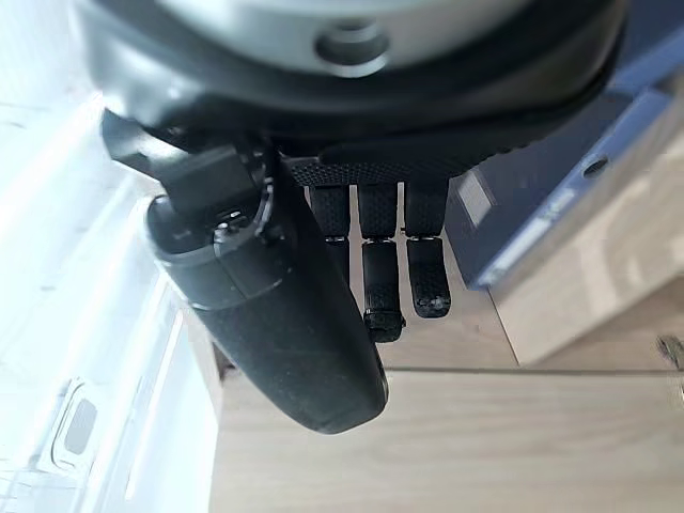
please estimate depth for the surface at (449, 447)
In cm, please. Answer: 34.7 cm.
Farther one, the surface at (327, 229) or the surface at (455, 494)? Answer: The surface at (455, 494).
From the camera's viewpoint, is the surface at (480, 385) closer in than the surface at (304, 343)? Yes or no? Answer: No.
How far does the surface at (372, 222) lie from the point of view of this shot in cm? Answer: 14.2 cm.
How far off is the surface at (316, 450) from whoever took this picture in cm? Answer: 32.8 cm.
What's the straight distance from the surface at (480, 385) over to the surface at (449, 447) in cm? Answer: 8.0 cm.
